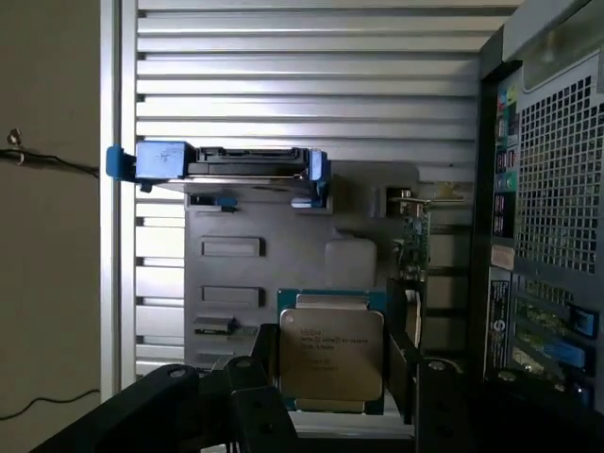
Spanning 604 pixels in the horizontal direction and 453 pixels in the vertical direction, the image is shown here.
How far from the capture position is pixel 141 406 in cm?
8.0

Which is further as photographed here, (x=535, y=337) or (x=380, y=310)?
(x=535, y=337)

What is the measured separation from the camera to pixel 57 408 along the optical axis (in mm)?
1254

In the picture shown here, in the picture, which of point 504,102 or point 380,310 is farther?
point 504,102

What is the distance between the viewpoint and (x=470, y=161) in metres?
0.333

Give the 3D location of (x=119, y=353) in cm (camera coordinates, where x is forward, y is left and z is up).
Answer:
(36.6, 18.1, -12.2)

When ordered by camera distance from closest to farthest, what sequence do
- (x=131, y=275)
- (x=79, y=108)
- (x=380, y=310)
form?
(x=380, y=310), (x=131, y=275), (x=79, y=108)

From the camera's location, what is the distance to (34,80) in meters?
1.208

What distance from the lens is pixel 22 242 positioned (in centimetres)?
124.1

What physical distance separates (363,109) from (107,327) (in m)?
0.320

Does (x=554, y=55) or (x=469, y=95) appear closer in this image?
(x=554, y=55)

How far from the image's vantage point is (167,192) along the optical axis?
35.3cm

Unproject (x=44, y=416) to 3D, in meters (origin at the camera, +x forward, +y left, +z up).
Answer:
(1.259, 0.880, -0.637)

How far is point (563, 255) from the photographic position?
0.721 ft

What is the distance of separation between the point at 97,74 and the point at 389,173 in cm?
121.4

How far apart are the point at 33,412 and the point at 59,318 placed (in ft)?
1.142

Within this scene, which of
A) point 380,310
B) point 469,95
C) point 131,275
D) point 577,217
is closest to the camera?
point 380,310

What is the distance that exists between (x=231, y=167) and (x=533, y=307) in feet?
0.721

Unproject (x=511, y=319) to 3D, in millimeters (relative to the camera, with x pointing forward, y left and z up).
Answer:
(281, -160, -68)

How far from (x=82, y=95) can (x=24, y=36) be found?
11.04 inches

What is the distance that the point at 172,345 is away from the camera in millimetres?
360

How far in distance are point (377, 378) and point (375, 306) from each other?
2.6 centimetres

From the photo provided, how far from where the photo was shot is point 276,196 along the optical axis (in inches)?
13.16
